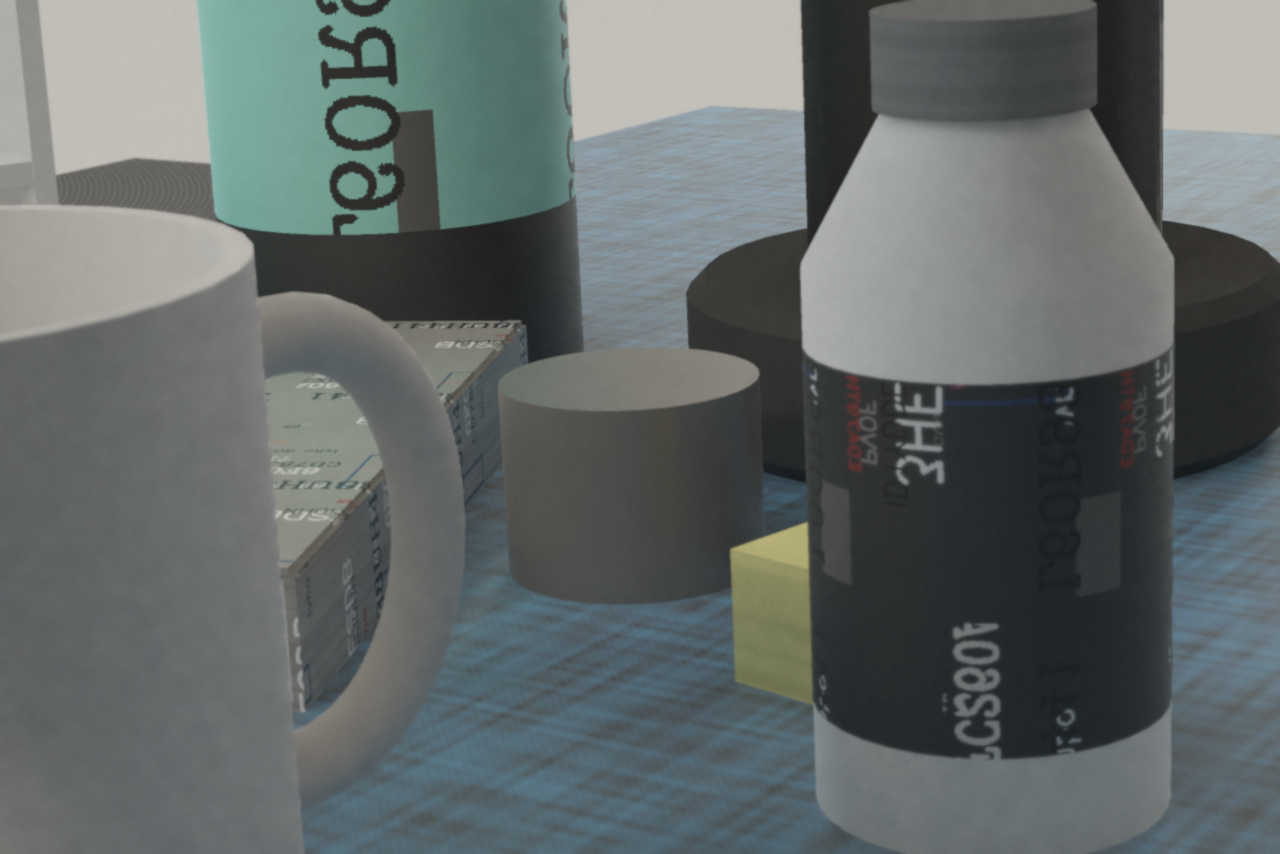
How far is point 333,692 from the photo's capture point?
0.435 m

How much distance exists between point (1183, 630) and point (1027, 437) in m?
0.114

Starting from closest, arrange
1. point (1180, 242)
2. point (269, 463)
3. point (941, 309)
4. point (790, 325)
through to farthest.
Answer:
point (269, 463) < point (941, 309) < point (790, 325) < point (1180, 242)

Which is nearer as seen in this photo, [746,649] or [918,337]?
[918,337]

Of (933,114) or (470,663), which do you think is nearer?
(933,114)

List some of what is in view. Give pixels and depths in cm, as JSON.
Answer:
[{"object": "cylinder", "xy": [630, 473], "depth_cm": 46.5}]

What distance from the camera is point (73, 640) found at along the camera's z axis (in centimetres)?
26.6

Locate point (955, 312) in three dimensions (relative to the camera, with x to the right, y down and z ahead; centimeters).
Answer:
(4.0, -1.5, 34.1)

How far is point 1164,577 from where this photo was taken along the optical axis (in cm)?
36.3

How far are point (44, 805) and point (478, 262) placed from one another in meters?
0.360

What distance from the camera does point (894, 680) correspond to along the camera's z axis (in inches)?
14.09

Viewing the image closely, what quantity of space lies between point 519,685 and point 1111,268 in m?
0.136

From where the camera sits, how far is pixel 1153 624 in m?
0.361

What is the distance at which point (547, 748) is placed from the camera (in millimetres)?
407

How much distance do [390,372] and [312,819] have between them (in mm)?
82

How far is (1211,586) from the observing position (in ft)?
1.531

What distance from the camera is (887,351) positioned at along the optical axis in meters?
0.346

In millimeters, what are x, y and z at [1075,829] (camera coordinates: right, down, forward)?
(59, 54, 359)
